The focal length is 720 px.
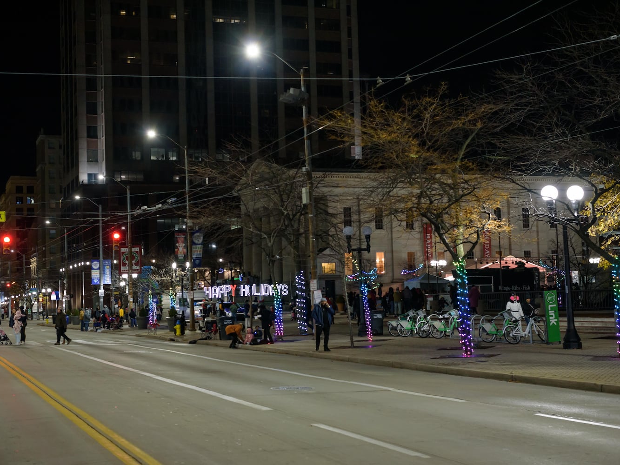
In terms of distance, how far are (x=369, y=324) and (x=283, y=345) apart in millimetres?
3350

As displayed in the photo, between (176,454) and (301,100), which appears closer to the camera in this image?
(176,454)

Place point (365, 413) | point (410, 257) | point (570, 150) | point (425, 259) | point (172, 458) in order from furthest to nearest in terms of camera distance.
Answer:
point (410, 257) > point (425, 259) > point (570, 150) > point (365, 413) > point (172, 458)

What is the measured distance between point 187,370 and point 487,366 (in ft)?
24.7

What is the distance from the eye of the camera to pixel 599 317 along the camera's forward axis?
94.5ft

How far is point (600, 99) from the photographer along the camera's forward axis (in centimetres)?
2153

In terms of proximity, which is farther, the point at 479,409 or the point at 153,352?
the point at 153,352

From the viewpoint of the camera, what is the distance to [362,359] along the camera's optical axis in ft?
68.6

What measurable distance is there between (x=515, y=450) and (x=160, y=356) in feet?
57.5

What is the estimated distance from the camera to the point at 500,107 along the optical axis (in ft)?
83.8

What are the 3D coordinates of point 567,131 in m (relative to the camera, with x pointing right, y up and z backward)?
(8.27, 3.25, -23.22)

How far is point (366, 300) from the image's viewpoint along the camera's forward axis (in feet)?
97.7

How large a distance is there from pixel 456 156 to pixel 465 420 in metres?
23.7

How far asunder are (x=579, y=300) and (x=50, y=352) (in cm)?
2312

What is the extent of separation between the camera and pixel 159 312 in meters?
53.5

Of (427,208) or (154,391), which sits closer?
(154,391)

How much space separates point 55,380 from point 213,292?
106 ft

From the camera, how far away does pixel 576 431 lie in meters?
9.36

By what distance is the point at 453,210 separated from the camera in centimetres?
3362

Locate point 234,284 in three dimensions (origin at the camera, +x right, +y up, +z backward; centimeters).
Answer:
(-474, -324, -4505)

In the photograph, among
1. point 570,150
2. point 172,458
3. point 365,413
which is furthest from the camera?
point 570,150

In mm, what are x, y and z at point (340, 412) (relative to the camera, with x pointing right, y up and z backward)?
(473, -2771, -11111)

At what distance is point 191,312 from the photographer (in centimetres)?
3826
